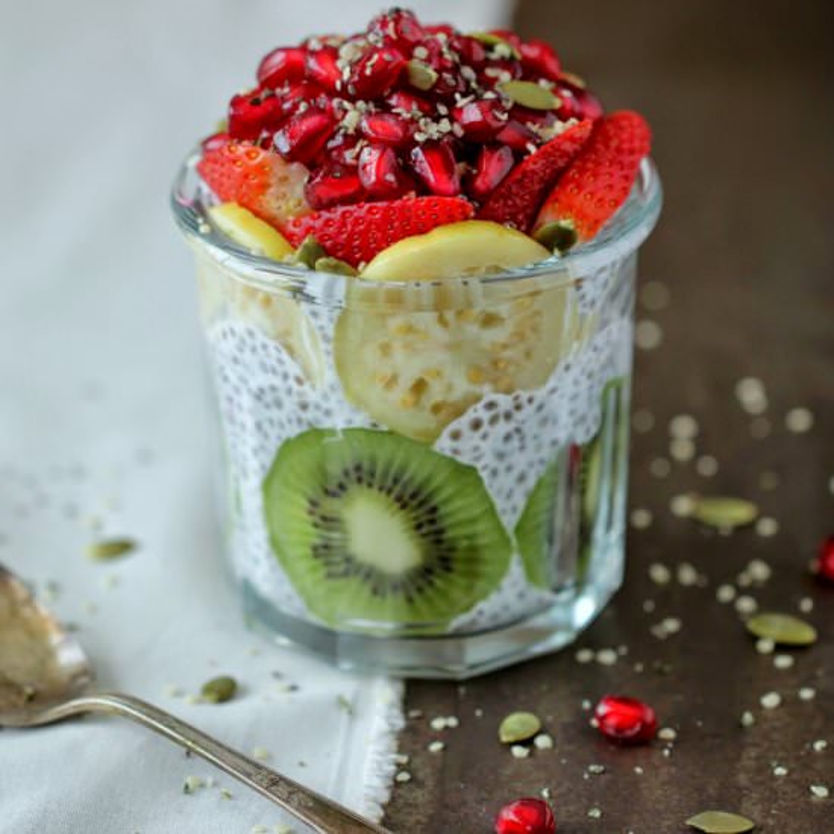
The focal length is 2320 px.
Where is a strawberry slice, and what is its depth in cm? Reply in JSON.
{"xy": [375, 225], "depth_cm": 38.9}
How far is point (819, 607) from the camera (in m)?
0.45
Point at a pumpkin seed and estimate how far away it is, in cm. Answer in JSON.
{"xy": [724, 511], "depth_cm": 47.8}
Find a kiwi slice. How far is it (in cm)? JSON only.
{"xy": [382, 529], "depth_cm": 41.5}
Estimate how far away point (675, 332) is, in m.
0.54
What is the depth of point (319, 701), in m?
0.42
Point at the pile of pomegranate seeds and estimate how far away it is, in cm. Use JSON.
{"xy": [408, 109], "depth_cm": 39.6}
